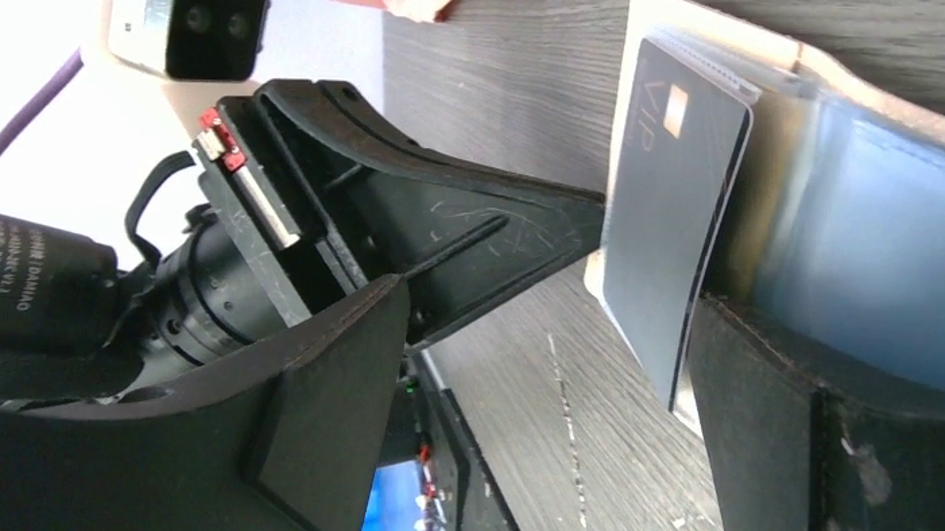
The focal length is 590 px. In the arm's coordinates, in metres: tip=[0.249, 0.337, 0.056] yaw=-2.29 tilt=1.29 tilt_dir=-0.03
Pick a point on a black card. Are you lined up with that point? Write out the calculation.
Black card: at (688, 112)
Spot straight below the gripper: (626, 284)
Gap right in the picture ≈ 0.035 m
Gap up in the picture ≈ 0.042 m
Picture right, in the arm's axes = (cos(yaw), sin(yaw)) = (cos(-2.29), sin(-2.29)) = (-0.659, -0.752)
Picture up, in the arm's axes = (-sin(yaw), cos(yaw)) = (0.752, -0.659)
Move = gap right · picture right + gap up · picture up = 0.035 · (-0.659, -0.752) + 0.042 · (0.752, -0.659) = (0.009, -0.054) m
Goal = tip + move = (0.249, 0.337) + (0.009, -0.054) = (0.258, 0.283) m
Length of the move = √(0.009² + (-0.054)²) = 0.055 m
Lined up (within 0.02 m)? 0.055 ≥ 0.02, so no
